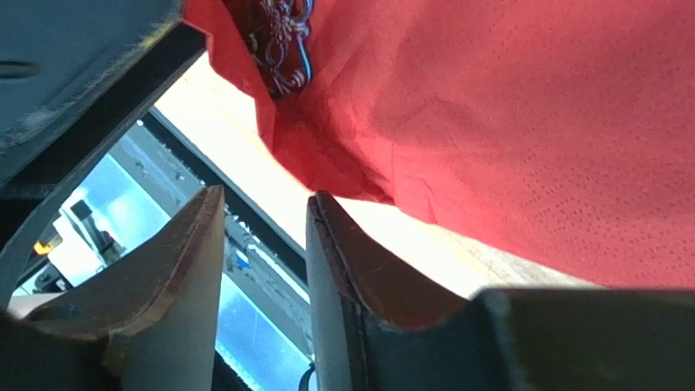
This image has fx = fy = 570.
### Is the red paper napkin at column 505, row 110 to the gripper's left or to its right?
right

